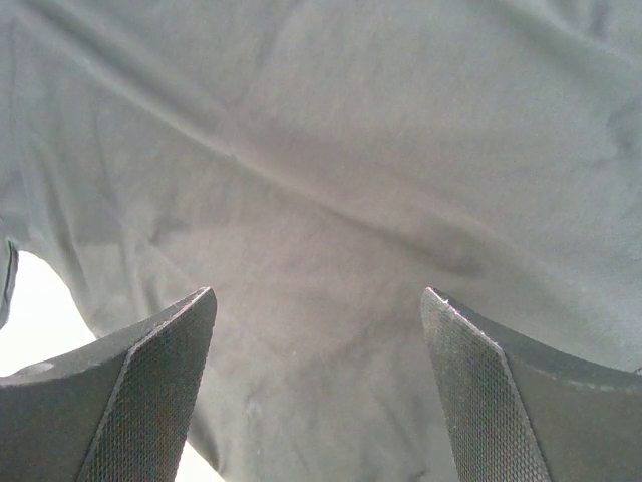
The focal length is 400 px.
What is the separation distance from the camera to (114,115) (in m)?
0.281

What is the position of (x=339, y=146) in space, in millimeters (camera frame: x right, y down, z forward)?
(11, -57, 228)

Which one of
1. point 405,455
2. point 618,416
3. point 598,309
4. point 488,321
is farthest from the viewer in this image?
point 405,455

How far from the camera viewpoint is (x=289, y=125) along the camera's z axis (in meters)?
0.238

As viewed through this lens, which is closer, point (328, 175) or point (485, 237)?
point (485, 237)

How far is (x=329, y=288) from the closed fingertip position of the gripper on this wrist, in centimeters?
8.2

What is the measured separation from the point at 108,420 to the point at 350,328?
162 millimetres

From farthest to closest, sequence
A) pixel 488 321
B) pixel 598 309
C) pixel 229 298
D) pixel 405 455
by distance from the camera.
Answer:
1. pixel 229 298
2. pixel 405 455
3. pixel 598 309
4. pixel 488 321

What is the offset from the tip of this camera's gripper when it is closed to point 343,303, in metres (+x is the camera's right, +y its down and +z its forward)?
(0.014, 0.015, 0.079)

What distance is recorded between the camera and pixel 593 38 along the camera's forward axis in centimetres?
18.7

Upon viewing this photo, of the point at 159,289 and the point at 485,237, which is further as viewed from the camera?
the point at 159,289

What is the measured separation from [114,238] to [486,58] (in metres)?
0.263

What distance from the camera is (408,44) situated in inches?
8.46

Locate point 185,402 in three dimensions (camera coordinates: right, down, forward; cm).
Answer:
(-4.1, 4.7, 11.9)

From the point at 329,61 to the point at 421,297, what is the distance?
5.72 inches

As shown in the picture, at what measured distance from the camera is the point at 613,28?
0.185m

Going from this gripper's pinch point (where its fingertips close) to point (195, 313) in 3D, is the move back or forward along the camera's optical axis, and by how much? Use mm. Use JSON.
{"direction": "back", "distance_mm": 22}

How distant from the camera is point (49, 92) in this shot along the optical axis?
0.302 m

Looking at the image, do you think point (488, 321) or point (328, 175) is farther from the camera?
point (328, 175)

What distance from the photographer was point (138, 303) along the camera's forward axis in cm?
27.5

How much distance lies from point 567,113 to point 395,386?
6.52 inches

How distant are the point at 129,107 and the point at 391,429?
272 mm

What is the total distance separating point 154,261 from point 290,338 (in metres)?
0.110

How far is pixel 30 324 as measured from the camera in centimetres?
31.1

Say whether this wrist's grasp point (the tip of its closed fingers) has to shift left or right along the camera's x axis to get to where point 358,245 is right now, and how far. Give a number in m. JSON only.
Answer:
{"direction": "right", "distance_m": 0.023}

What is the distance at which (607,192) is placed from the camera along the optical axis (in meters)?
0.186

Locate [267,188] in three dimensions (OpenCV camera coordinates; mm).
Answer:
(-33, -35, 243)
